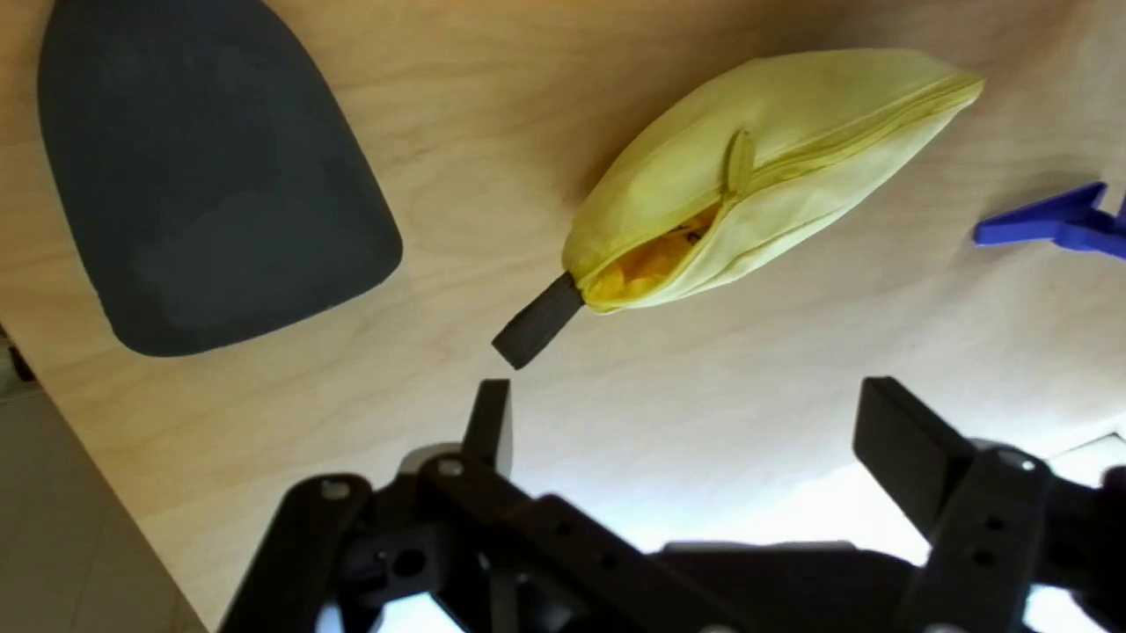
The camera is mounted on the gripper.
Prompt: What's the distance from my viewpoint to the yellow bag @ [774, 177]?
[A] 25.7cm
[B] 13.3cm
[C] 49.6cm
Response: [A]

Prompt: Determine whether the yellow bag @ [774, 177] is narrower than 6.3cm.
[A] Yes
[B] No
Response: [B]

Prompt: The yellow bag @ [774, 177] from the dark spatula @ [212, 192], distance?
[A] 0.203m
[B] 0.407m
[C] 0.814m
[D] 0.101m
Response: [A]

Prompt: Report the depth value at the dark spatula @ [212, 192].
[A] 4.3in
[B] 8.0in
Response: [B]

